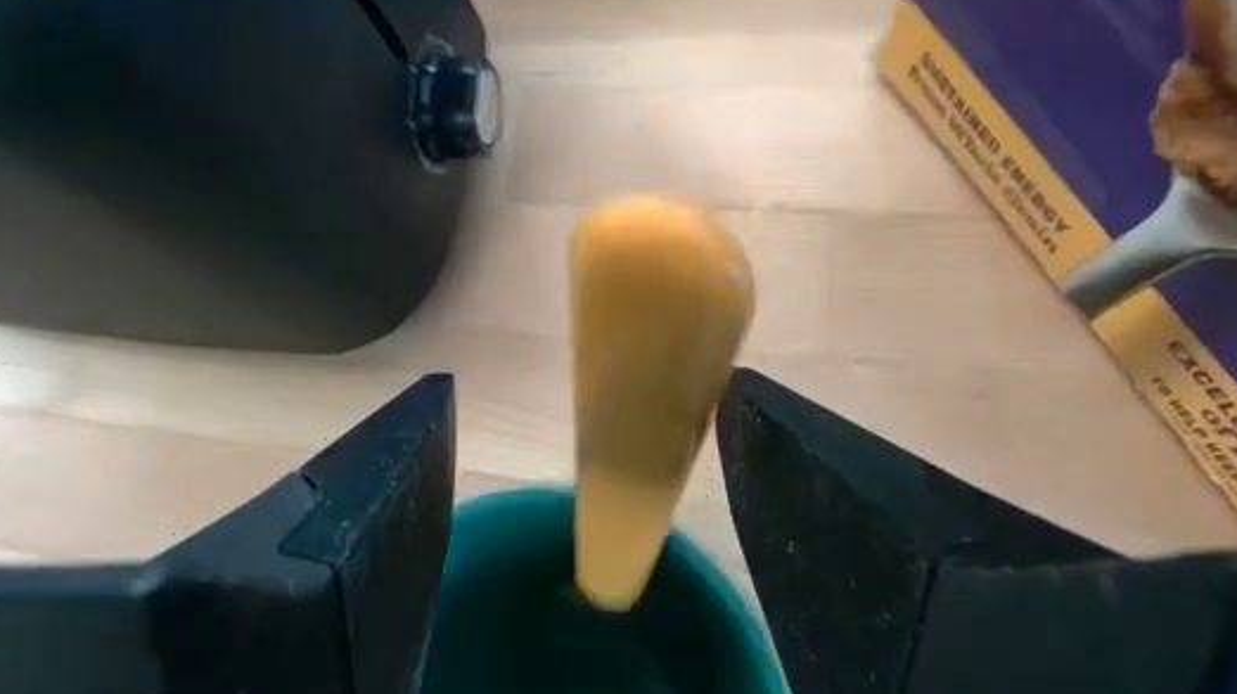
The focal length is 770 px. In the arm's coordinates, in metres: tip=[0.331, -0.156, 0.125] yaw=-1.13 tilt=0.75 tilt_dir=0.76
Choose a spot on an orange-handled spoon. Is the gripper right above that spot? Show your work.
Orange-handled spoon: pixel (648, 387)
Where the gripper would land: (589, 409)
Error right in the picture ≈ 0.010 m
Error up in the picture ≈ 0.000 m
Picture right, in the arm's axes = (cos(yaw), sin(yaw)) = (cos(-1.13), sin(-1.13)) = (0.427, -0.904)
Picture up, in the arm's axes = (-sin(yaw), cos(yaw)) = (0.904, 0.427)
Move = error right × picture right + error up × picture up = 0.010 × (0.427, -0.904) + 0.000 × (0.904, 0.427) = (0.004, -0.009) m
Goal = tip + move = (0.331, -0.156) + (0.004, -0.009) = (0.335, -0.165) m
Length of the move = √(0.004² + (-0.009)²) = 0.010 m
Lined up (within 0.02 m)? 0.010 < 0.02, so yes
